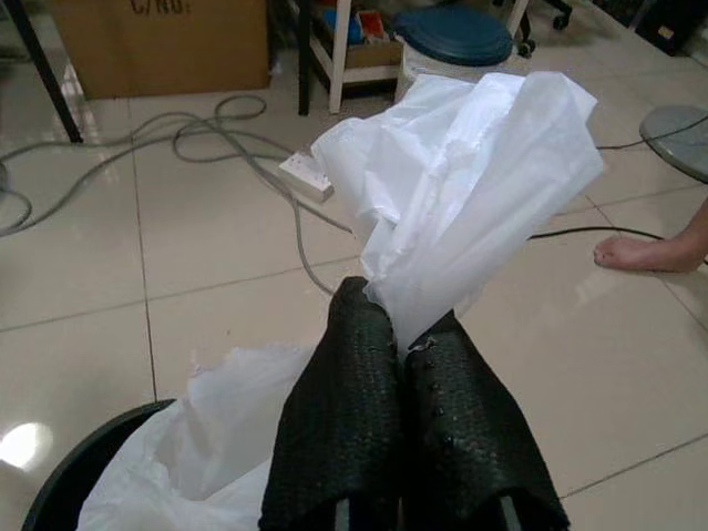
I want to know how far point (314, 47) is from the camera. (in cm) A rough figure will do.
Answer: about 126 centimeters
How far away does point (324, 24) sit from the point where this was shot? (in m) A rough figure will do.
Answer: about 1.21 meters
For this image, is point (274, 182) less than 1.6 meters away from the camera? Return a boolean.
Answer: true
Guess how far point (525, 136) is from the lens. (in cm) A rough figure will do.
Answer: about 8 centimeters
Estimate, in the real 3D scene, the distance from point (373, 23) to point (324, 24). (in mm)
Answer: about 143 millimeters
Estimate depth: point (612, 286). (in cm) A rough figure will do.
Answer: about 102 centimeters
